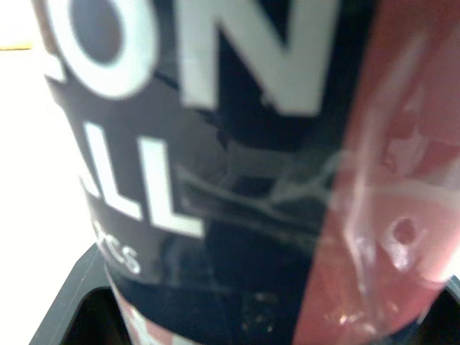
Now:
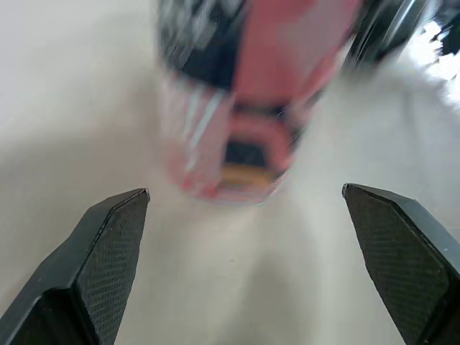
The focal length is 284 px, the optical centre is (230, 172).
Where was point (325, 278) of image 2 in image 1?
out of view
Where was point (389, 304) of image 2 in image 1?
on the gripper
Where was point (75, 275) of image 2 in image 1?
on the gripper
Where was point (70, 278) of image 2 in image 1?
on the gripper
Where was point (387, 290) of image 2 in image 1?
on the gripper
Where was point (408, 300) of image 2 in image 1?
on the gripper
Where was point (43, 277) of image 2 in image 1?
on the gripper
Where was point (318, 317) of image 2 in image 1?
out of view
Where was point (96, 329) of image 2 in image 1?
on the gripper
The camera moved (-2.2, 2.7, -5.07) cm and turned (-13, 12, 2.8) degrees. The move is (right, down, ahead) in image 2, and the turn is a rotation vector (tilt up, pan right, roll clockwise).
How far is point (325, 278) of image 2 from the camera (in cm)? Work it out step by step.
Same point in image 1: out of view, so can't triangulate
Depth by eye ≈ 12.1 cm
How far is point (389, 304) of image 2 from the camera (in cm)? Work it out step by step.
Same point in image 1: it moves with the camera, so can't triangulate
Depth by eye ≈ 7.5 cm
